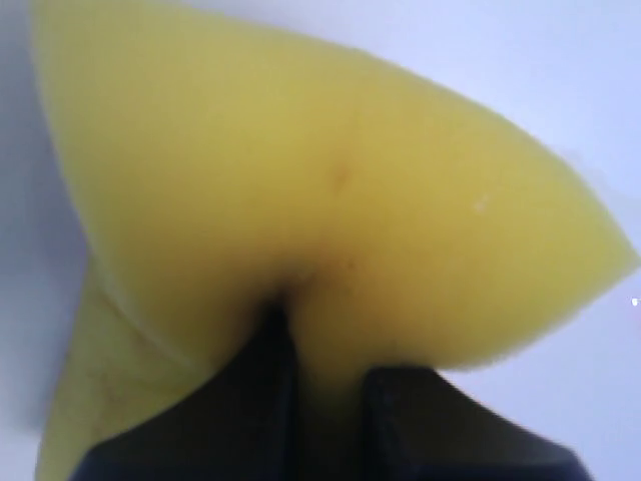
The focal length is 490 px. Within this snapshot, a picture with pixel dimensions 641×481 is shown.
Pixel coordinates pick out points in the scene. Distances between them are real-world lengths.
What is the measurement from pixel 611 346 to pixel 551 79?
0.329ft

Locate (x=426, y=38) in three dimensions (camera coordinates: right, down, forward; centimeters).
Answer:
(2.9, -4.9, 13.5)

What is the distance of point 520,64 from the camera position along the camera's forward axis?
0.470ft

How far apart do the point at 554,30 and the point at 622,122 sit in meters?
0.039

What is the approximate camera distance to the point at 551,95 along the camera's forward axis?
0.148 m

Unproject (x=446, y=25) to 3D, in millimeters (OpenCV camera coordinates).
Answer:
(34, -53, 135)

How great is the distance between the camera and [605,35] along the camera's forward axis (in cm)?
14.8

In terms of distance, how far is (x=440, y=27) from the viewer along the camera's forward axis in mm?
135

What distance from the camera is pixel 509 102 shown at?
14.6 centimetres

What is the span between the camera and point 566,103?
15.0 cm

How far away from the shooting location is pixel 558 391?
179 mm

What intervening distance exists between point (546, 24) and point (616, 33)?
25 millimetres

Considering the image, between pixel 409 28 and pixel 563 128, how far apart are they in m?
0.059

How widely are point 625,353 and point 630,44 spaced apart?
10.8 centimetres

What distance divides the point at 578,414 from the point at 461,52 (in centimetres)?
13.9

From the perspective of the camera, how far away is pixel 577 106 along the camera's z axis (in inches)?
5.96

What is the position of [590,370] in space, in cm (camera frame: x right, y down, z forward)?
(9.8, 5.4, 18.1)

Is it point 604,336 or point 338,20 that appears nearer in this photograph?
point 338,20

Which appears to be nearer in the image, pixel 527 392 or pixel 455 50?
pixel 455 50

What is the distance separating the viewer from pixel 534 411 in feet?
0.584

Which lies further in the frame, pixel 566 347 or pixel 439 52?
pixel 566 347
